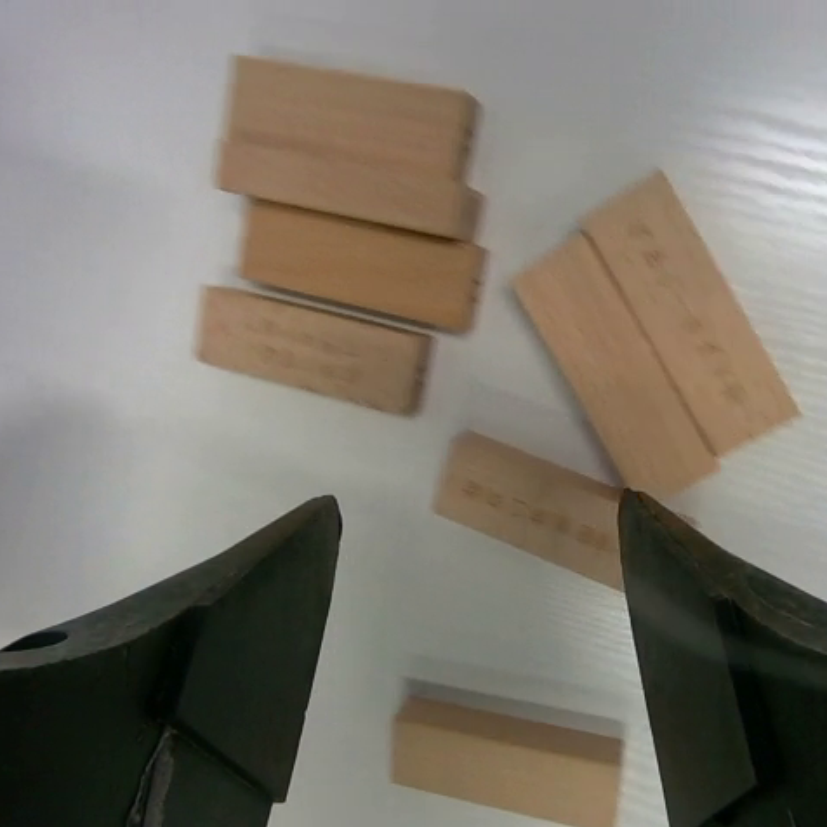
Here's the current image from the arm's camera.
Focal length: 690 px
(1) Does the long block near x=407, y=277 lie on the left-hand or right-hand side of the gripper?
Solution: left
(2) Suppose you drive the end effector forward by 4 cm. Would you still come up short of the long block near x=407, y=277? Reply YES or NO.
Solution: YES
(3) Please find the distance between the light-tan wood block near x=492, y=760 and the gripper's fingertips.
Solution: about 11 cm
